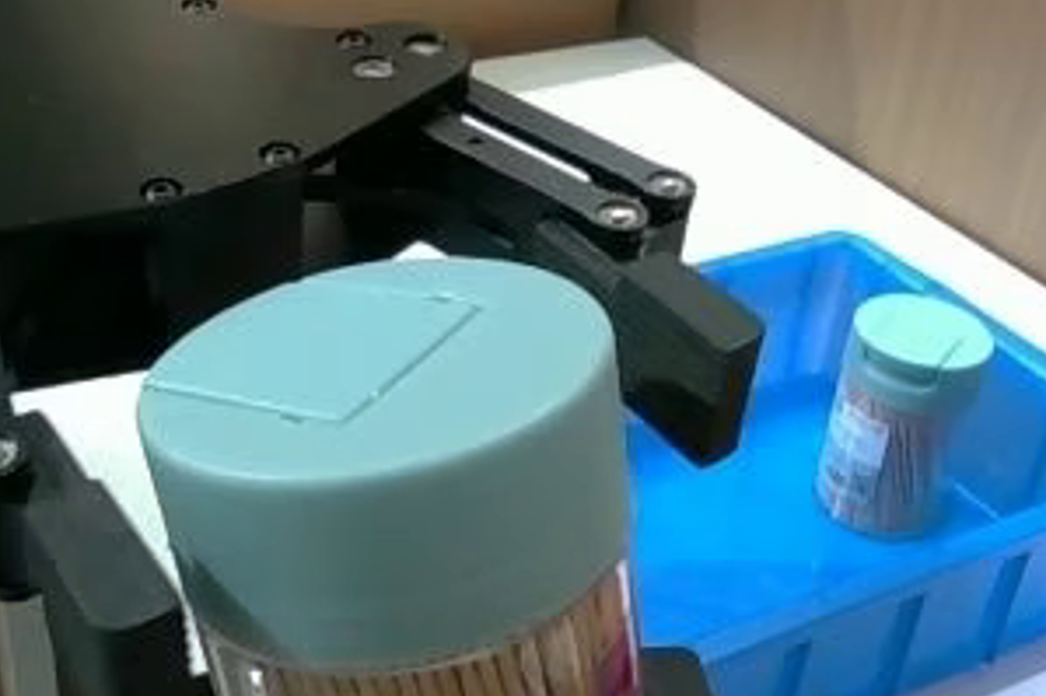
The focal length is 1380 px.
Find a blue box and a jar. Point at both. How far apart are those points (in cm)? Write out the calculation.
Blue box: pixel (813, 620), depth ≈ 38.7 cm
Jar: pixel (386, 438), depth ≈ 10.5 cm
Difference in the image plane ≈ 14.2 cm
Depth difference = 38.7 - 10.5 = 28.2 cm
Total distance = √(difference in the image plane² + depth difference²) = √(14.2² + 28.2²) = 31.6 cm
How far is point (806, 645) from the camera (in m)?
0.40
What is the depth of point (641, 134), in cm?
81.1
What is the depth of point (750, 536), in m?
0.52
